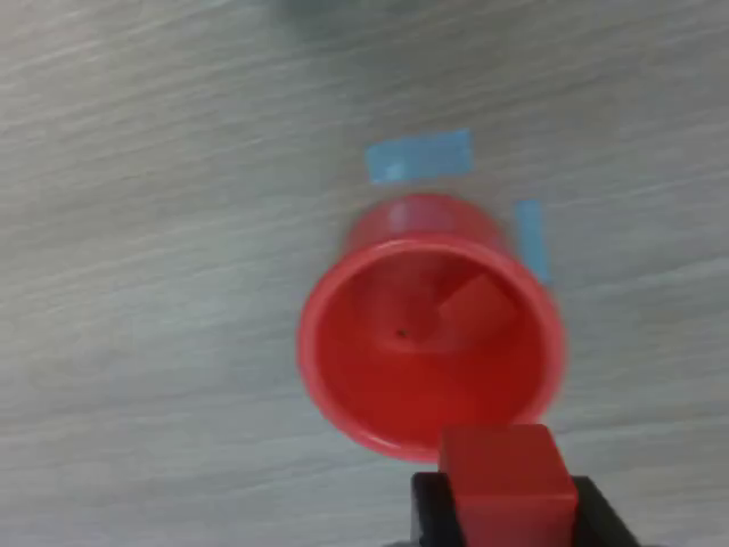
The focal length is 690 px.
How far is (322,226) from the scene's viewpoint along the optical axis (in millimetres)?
308

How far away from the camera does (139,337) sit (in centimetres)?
34.0

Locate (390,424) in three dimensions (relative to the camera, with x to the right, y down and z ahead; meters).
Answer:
(0.011, 0.059, 0.276)

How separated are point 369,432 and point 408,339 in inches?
2.58

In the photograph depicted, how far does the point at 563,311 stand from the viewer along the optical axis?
0.318 meters

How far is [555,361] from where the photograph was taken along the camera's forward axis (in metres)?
0.247

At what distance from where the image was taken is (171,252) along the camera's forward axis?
12.55 inches

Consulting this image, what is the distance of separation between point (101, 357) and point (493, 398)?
193 mm

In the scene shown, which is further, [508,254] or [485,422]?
[485,422]

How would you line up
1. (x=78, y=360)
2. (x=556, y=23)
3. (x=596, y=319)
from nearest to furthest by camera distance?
1. (x=556, y=23)
2. (x=596, y=319)
3. (x=78, y=360)

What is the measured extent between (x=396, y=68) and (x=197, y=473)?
234 mm

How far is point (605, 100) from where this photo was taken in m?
0.278

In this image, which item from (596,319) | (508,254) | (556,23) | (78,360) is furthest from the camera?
(78,360)

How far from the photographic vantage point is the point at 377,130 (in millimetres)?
289

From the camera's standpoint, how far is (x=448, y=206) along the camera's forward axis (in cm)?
28.1

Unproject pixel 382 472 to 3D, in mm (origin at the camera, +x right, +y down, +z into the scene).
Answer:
(10, 103, 365)

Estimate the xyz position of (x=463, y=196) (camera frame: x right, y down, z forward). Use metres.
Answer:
(0.043, -0.034, 0.298)

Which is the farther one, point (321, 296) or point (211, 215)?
point (211, 215)

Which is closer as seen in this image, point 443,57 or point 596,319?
point 443,57

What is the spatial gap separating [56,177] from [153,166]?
1.73 inches

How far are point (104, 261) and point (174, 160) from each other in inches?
2.45

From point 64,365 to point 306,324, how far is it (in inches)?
6.53

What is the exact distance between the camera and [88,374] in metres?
0.351
